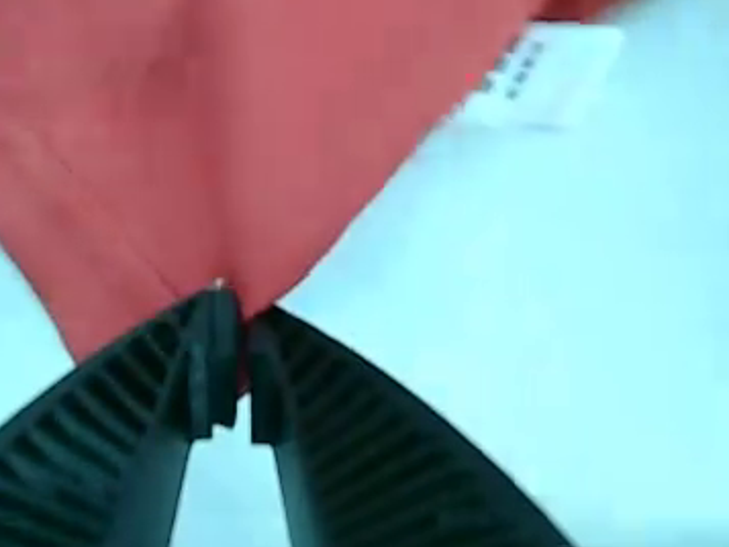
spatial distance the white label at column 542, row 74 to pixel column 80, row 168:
10.3 centimetres
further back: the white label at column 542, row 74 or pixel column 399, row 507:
the white label at column 542, row 74
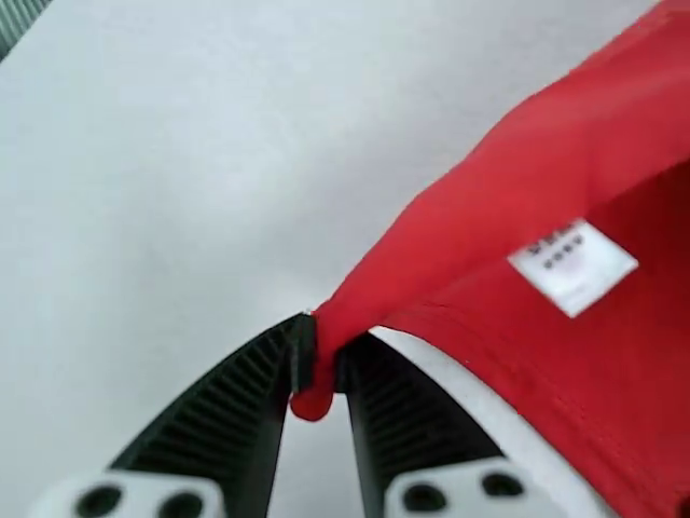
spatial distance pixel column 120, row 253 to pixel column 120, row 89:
10.1 centimetres
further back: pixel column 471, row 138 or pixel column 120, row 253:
pixel column 120, row 253
